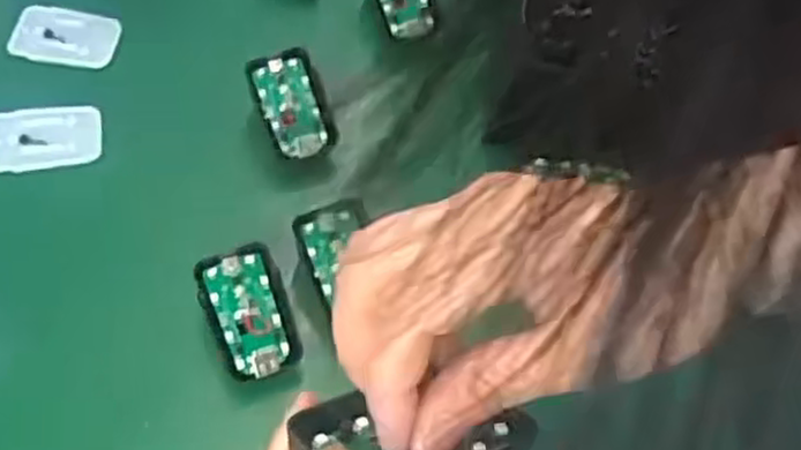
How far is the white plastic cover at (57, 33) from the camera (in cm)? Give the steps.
Opposite edges: (12, 29), (117, 46)
Real size ≈ 7.2 cm
Apparent size = √((117 - 12)² + (46 - 29)²) = 106 px
Focal length ≈ 840 px
Depth = focal length × real size / apparent size = 840 × 7.2 / 106 = 57.1 cm
